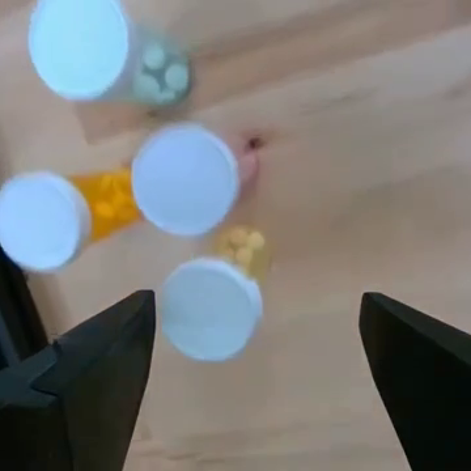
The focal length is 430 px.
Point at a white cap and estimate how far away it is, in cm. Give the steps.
Pixel: (39, 207)
Edge pixels: (4, 184), (75, 255)
Size in pixels = sqrt((75 - 4)^2 + (255 - 184)^2) = 100 px
True size: about 2.6 cm
Depth = focal length * true size / size in pixels = 430 * 2.6 / 100 = 11.2 cm
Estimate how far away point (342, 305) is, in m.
0.161
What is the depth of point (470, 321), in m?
0.153
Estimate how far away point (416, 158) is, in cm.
14.3
